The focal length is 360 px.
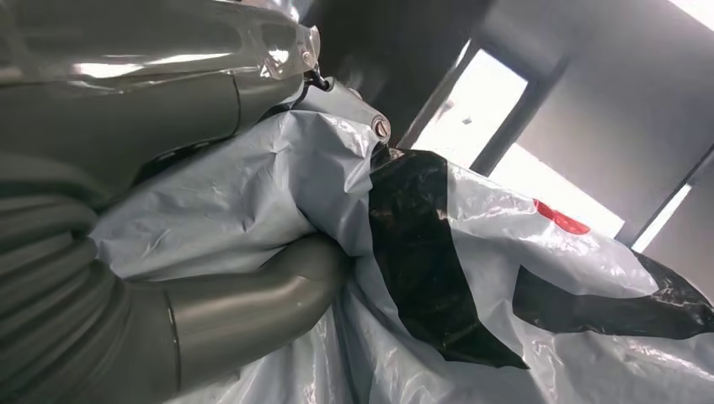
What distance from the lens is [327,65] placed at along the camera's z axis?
350 millimetres

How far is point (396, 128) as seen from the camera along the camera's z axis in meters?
0.35

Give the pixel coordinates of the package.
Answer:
(505, 279)
